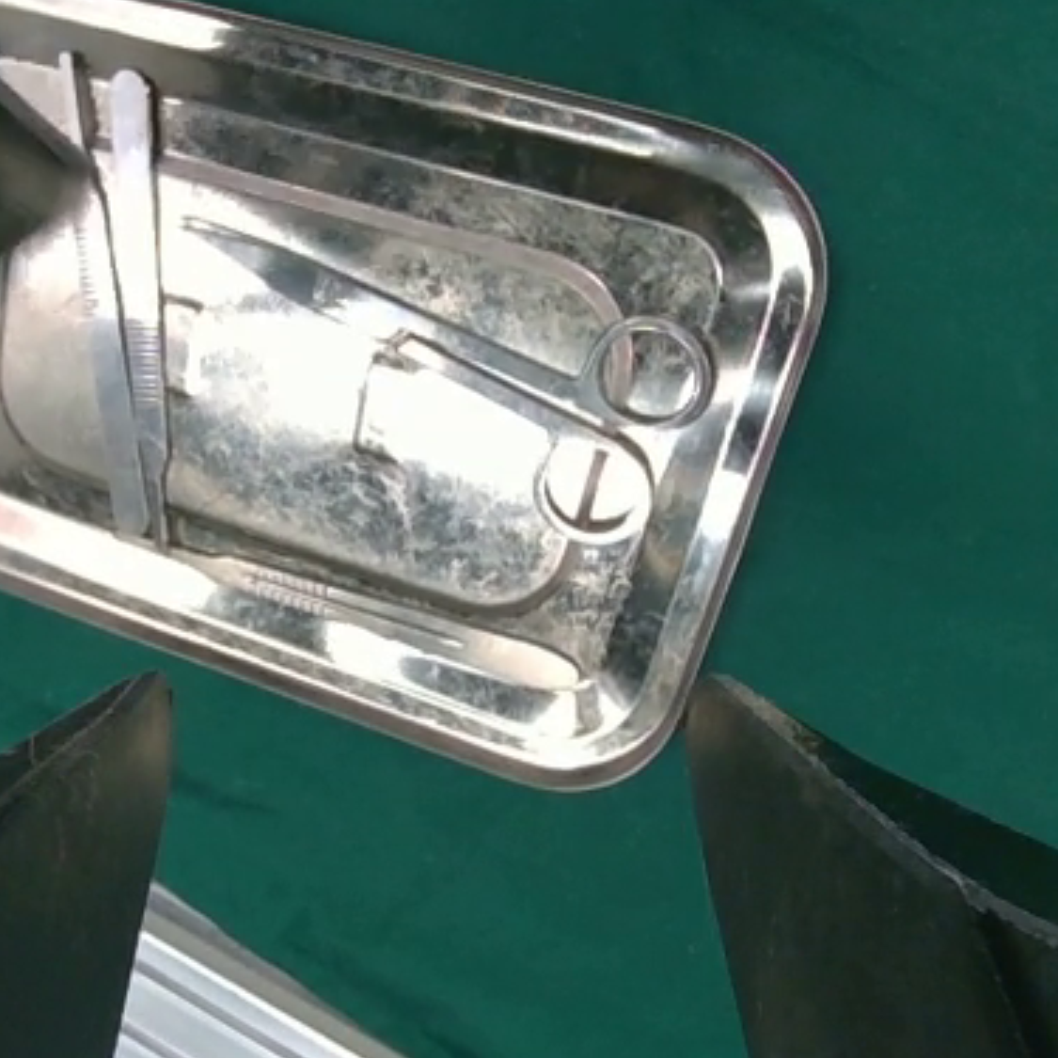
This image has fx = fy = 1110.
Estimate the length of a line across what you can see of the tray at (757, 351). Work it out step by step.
Physical span ≈ 16.7 cm
Edge pixels: (253, 680), (406, 55)
Apparent span = √((406 - 253)² + (680 - 55)²) = 643 px
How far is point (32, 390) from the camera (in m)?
0.310
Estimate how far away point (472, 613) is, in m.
0.291
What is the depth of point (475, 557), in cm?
28.6
